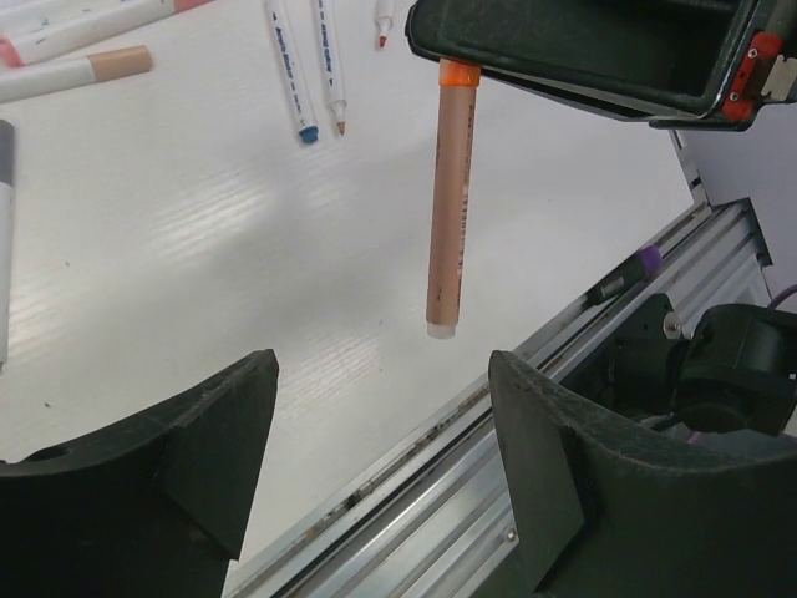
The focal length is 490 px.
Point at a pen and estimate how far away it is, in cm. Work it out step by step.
Location: (447, 212)
Opposite edges: (443, 338), (460, 61)
Size in the image = √((460 − 443)² + (338 − 61)²) = 278 px
Real size ≈ 8.7 cm
Depth = focal length × real size ÷ size in the image = 490 × 8.7 ÷ 278 = 15.3 cm
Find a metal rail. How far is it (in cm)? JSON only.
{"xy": [463, 471], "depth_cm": 36.2}
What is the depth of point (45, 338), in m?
0.240
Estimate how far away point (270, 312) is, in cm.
29.8
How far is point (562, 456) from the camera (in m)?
0.081
